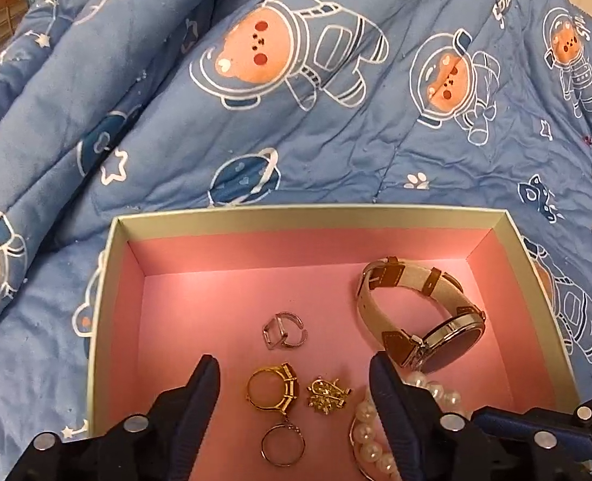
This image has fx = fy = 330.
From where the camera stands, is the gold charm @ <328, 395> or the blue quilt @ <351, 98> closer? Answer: the gold charm
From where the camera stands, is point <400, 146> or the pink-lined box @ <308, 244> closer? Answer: the pink-lined box @ <308, 244>
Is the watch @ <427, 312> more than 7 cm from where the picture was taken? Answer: yes
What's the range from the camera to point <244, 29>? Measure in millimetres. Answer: 154 mm
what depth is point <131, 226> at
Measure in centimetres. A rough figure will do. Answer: 13 cm
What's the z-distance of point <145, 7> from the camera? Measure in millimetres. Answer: 128 mm
